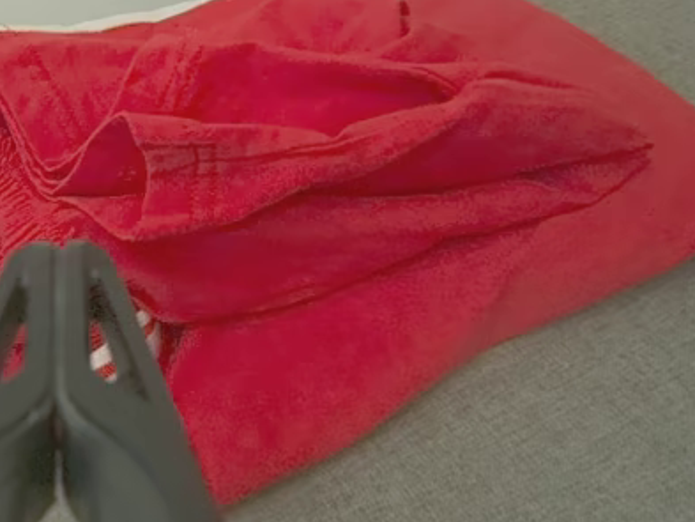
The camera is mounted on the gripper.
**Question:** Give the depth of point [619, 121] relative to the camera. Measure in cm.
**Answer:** 25.5 cm.

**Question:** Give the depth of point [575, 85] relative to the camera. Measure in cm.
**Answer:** 27.0 cm.

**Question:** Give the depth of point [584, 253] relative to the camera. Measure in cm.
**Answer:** 25.1 cm.

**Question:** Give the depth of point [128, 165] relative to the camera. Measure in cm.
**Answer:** 21.7 cm.

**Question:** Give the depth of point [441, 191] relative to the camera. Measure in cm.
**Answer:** 24.9 cm.

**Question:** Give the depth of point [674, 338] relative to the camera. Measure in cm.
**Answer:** 24.1 cm.

